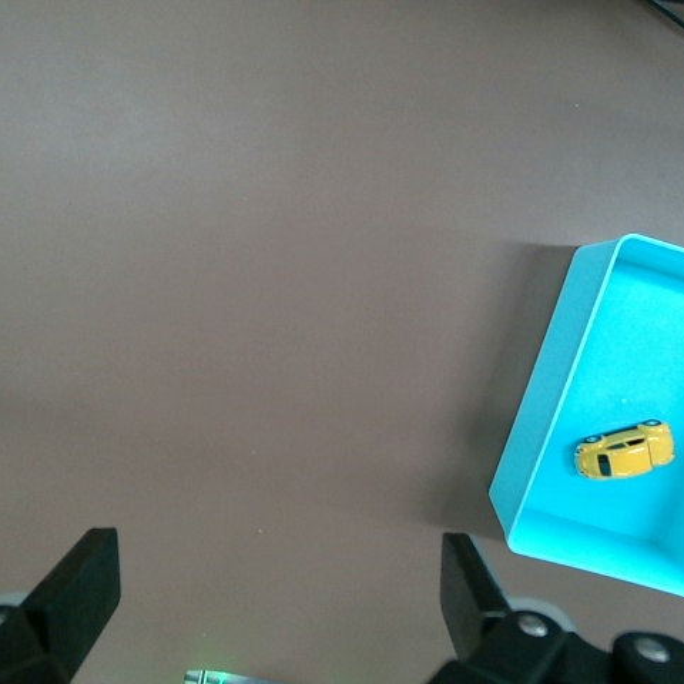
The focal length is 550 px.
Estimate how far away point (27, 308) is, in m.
0.598
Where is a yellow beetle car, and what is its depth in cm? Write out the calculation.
Location: (629, 452)
Endpoints: (576, 467), (672, 439)
Size in pixels = sqrt((672 - 576)**2 + (467 - 439)**2) = 100 px
Actual size ~ 10.4 cm
Depth = focal length * actual size / size in pixels = 550 * 10.4 / 100 = 57.2 cm
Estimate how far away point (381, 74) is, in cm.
55.8
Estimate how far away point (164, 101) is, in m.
0.562
